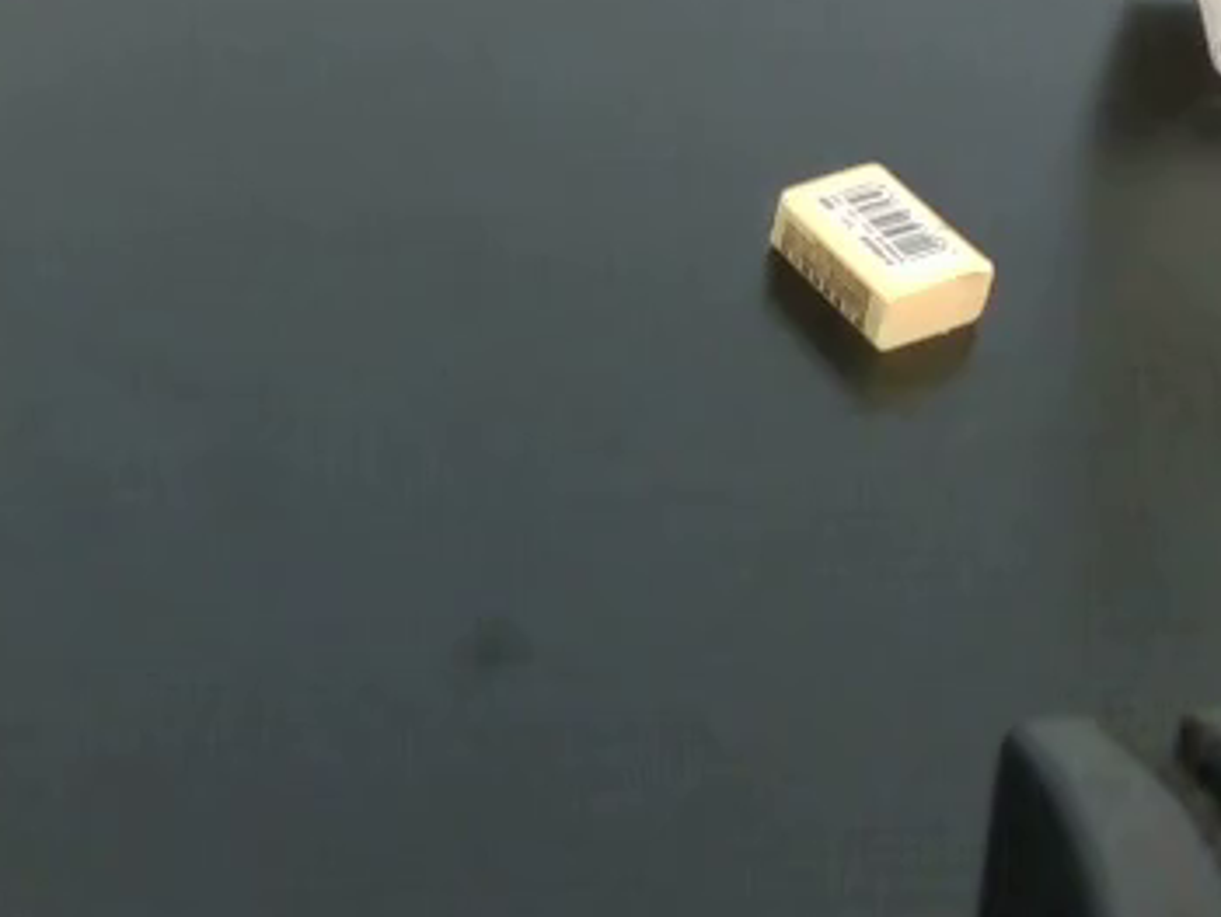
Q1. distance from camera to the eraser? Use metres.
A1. 0.370

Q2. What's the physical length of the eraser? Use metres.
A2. 0.038

